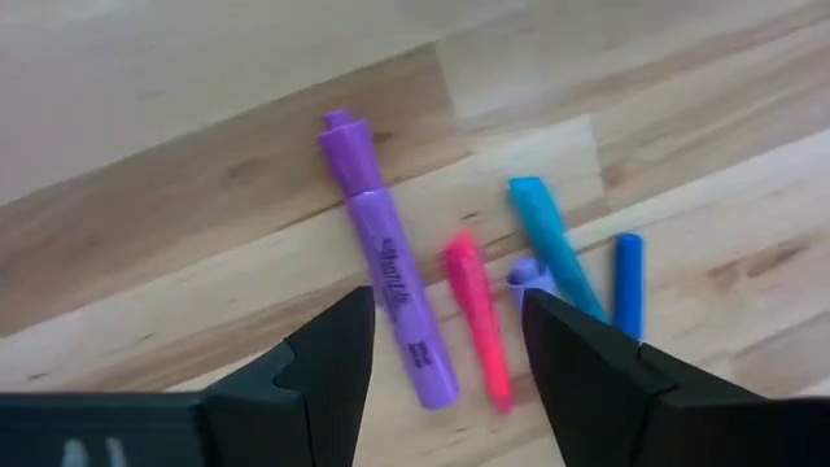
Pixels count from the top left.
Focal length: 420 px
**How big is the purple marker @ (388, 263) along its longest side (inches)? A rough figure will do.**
5

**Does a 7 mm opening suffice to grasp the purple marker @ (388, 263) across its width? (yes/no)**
no

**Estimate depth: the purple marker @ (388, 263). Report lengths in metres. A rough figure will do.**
0.16

